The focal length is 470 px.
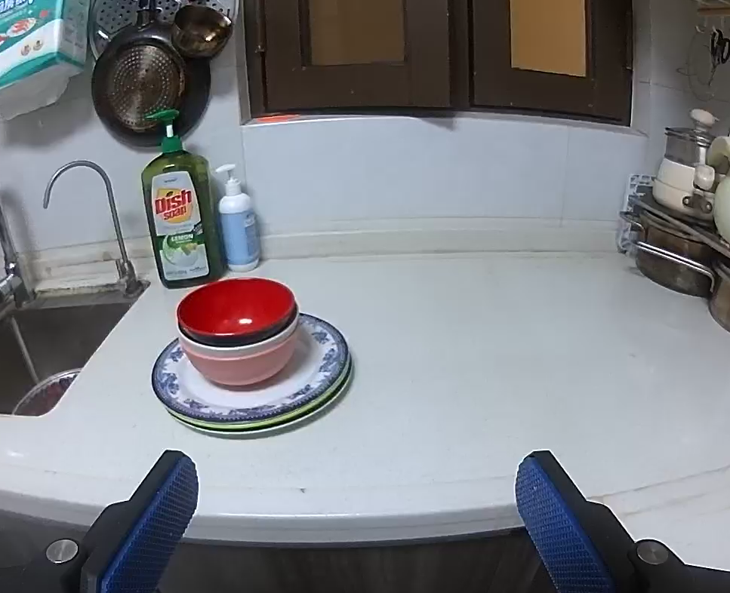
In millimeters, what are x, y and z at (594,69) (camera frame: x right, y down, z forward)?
(450, -452, 759)

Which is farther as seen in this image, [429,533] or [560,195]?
[560,195]

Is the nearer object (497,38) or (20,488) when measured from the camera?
(20,488)

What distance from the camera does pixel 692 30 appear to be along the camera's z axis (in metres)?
0.63

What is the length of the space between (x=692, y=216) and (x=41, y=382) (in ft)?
4.15

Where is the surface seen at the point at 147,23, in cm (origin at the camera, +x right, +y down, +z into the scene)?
(-35.7, -46.4, 61.9)

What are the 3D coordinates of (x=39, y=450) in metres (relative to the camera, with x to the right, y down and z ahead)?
(-0.340, 0.155, 0.380)

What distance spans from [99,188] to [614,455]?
0.91 m

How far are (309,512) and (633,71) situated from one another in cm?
95.4

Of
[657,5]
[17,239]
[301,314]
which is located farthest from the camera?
[17,239]

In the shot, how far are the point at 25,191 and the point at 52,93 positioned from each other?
248 mm

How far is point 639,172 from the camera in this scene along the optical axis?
2.571ft

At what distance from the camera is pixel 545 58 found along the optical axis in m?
0.77

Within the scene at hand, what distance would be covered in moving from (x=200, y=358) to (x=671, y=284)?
739mm

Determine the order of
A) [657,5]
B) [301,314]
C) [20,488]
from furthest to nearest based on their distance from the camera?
[657,5] → [301,314] → [20,488]

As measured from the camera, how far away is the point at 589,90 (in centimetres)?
77.7

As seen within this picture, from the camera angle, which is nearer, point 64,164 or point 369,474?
point 369,474

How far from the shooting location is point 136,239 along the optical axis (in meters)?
0.81

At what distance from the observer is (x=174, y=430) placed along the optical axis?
16.57 inches

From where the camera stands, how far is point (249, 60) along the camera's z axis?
2.413ft

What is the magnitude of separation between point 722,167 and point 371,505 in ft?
2.24

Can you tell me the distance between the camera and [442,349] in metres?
0.55

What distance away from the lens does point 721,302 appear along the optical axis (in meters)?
0.57
